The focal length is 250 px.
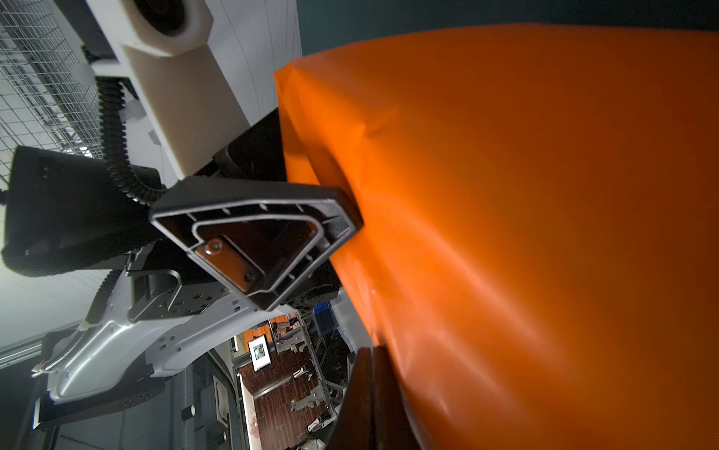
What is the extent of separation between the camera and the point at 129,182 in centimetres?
14.3

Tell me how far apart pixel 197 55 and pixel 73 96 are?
46.9 centimetres

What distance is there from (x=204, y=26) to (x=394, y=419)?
0.526ft

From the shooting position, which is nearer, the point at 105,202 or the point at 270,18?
the point at 105,202

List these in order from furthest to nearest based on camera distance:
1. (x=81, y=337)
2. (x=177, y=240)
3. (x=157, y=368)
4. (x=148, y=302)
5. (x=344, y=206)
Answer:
(x=157, y=368) > (x=81, y=337) > (x=148, y=302) > (x=177, y=240) > (x=344, y=206)

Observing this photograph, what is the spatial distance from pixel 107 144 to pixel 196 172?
5.5 centimetres

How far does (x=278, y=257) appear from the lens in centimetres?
11.1

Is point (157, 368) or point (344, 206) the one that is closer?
point (344, 206)

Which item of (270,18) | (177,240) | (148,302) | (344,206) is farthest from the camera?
(270,18)

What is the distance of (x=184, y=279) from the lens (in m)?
0.201

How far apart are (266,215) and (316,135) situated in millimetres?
33

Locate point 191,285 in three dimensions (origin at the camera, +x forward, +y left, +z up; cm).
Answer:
(20.7, 14.7, -5.3)

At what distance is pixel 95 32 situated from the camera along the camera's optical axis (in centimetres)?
10.1

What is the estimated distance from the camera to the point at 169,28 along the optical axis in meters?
0.104

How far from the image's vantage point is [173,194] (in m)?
0.095

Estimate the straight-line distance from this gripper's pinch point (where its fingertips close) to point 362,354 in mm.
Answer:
10

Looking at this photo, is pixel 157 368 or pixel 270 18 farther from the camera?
pixel 270 18

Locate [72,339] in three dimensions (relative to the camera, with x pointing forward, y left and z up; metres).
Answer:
(0.243, 0.288, -0.112)

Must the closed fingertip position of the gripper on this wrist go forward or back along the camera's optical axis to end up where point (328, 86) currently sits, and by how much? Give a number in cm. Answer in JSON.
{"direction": "back", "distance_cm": 2.6}

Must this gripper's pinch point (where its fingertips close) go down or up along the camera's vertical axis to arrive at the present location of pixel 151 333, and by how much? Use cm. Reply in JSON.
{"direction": "down", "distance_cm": 6.1}

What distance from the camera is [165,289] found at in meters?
0.203

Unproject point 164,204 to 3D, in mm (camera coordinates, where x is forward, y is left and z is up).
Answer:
(92, 75, 4)

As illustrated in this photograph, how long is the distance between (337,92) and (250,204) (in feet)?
0.178

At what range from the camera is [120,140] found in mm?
134

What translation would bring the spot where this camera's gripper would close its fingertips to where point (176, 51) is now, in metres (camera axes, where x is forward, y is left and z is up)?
(0.013, 0.082, 0.116)

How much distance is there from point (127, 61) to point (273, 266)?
0.317ft

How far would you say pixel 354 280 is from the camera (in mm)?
91
